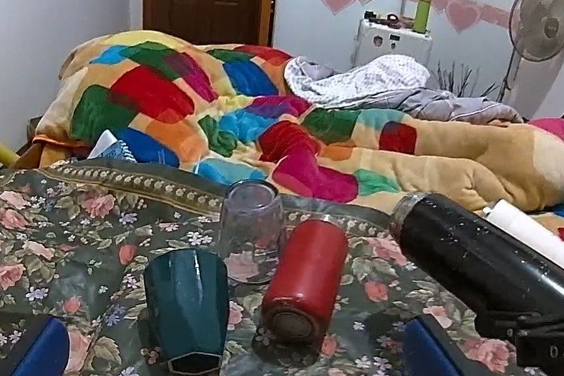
Query: Sweeping a vertical line from the image's left edge toward its right, would it reach the fan before the teal cup?
A: yes
B: no
Result: B
Query: A sideways reach starts at the fan and ends at the red flask. Which image direction is that, left or right?
A: left
B: right
Result: A
Query: A curtain drawn sideways across the camera's view hides the red flask sooner than the teal cup. Was it drawn from the right or left?
A: right
B: left
Result: A
Query: Treated as a south-up map, would the teal cup lie to the north of the fan?
A: no
B: yes
Result: B
Query: If you slide a sheet of paper down over the printed photo from its top edge, which of the fan or the teal cup gets hidden first?
A: the teal cup
B: the fan
Result: B
